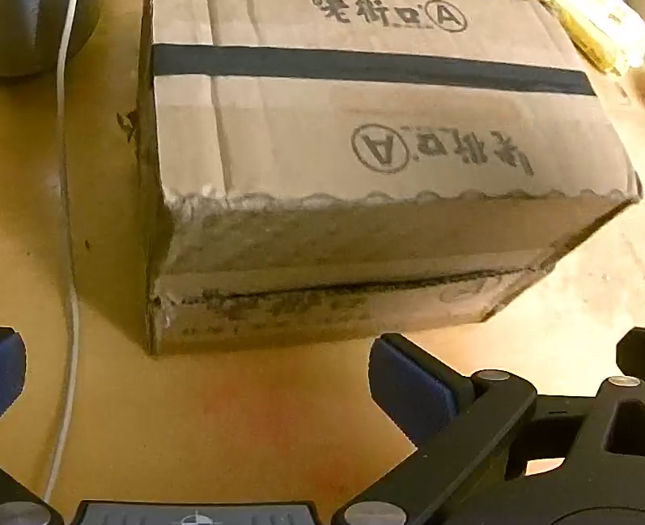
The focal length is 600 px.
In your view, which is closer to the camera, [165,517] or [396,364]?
[165,517]

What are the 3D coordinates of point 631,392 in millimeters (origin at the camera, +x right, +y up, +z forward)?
(57, -24, 97)

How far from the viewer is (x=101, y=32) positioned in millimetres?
396

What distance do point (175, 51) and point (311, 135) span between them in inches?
2.38

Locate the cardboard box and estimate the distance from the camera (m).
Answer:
[371, 156], 0.212 m

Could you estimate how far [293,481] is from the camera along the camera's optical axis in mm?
308

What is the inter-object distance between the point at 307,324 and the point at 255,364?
4.2 centimetres

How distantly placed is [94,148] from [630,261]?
42.1cm

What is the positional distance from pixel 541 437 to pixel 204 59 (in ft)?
0.575

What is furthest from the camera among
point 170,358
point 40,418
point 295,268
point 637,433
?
point 170,358

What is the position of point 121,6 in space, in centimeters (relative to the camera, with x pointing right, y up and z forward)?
(-14.9, 19.6, 41.3)

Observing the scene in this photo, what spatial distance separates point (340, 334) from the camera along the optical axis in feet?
1.096

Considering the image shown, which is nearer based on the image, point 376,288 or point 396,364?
point 396,364

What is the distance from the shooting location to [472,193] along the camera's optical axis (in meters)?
0.219

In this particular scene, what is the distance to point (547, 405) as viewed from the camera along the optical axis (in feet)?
0.326

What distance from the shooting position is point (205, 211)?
0.186m

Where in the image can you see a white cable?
(62, 138)

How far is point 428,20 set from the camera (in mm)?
260

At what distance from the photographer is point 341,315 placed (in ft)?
0.998
